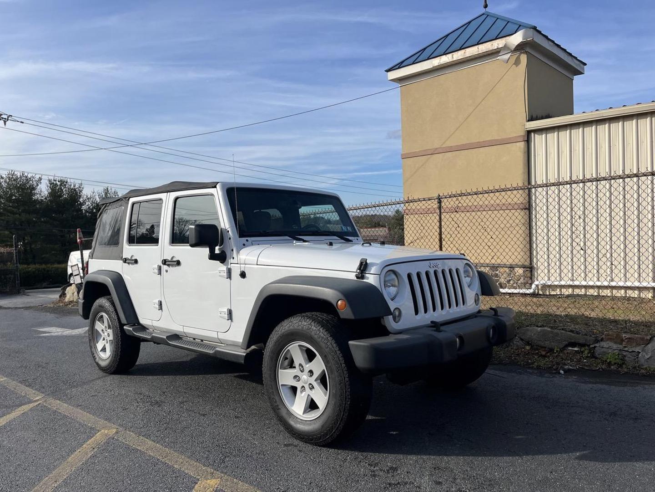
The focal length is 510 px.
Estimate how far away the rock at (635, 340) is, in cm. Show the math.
Edge pixels: (622, 339), (650, 340)
Real span ≈ 28.8 cm
Span in pixels = √((650 − 622)² + (340 − 339)²) = 28 px
Depth = focal length × real span / span in pixels = 510 × 28.8 / 28 = 524.6 cm
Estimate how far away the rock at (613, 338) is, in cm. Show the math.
Edge pixels: (602, 336), (623, 339)
Real span ≈ 22.1 cm
Span in pixels = √((623 − 602)² + (339 − 336)²) = 21 px
Depth = focal length × real span / span in pixels = 510 × 22.1 / 21 = 536.7 cm
